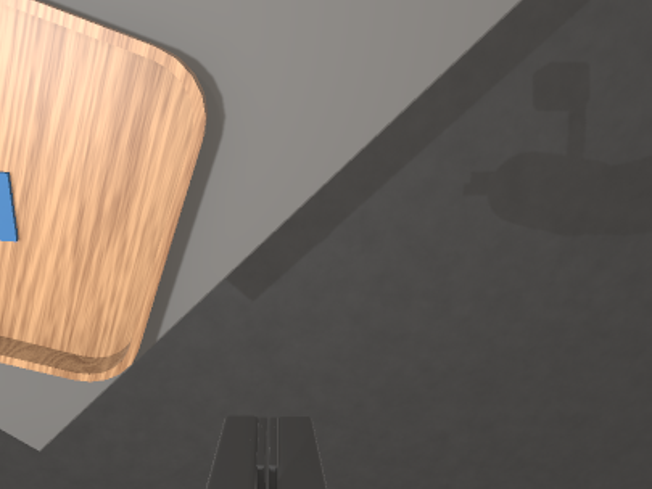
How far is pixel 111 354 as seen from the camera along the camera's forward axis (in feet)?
1.146

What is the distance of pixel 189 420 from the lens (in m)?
1.285

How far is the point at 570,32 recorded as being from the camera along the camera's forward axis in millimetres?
1058

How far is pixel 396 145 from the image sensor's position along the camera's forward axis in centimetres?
107.8

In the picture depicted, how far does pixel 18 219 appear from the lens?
29.3 centimetres

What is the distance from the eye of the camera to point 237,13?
0.277 metres

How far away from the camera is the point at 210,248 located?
1.093 ft

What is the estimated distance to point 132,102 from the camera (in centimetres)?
28.0

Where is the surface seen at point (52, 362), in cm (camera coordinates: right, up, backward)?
(-21.7, -9.4, -32.4)

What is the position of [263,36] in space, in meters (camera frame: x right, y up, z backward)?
(-0.042, 0.131, -0.285)

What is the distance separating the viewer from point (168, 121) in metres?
0.289
